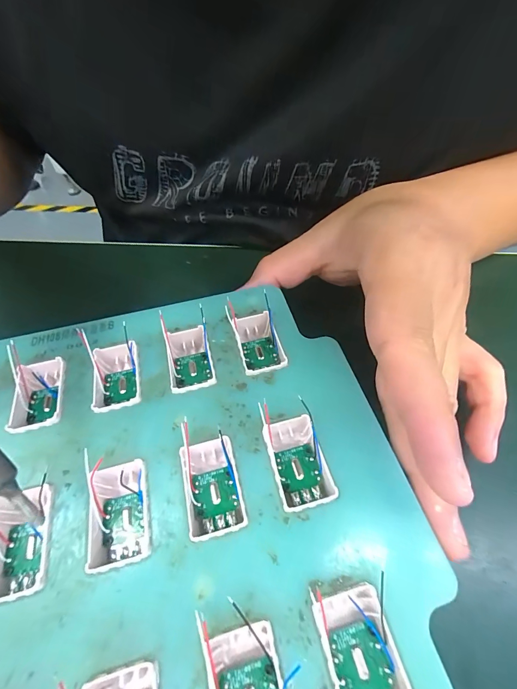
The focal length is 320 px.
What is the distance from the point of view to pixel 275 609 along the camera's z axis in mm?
93

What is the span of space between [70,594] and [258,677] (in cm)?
6.0

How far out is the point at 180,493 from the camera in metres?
0.113

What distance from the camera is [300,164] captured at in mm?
180

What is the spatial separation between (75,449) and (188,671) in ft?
0.259

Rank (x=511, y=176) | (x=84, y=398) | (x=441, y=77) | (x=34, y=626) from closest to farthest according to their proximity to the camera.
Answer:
(x=34, y=626), (x=84, y=398), (x=441, y=77), (x=511, y=176)

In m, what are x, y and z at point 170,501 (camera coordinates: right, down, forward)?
(-0.030, 0.055, 0.111)

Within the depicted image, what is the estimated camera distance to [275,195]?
202mm

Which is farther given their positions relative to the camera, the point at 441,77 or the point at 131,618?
the point at 441,77

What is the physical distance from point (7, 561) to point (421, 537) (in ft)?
0.450

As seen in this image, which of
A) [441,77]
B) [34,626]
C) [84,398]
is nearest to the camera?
[34,626]

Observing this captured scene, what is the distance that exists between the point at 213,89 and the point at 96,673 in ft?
0.822

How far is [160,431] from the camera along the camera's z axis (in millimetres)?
126

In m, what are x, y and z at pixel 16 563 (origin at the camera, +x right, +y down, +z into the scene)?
(-0.081, 0.073, 0.107)

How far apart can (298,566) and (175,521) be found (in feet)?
0.139

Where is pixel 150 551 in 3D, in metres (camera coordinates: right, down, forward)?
(-0.035, 0.067, 0.103)

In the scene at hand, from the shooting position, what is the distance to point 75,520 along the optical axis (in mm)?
108

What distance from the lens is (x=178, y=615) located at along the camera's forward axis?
9.3 centimetres

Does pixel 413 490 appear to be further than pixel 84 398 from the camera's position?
No

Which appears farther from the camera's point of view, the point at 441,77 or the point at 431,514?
the point at 441,77

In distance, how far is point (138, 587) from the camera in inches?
3.83

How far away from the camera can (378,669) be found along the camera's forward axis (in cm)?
9.1

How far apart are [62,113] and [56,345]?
0.515 feet
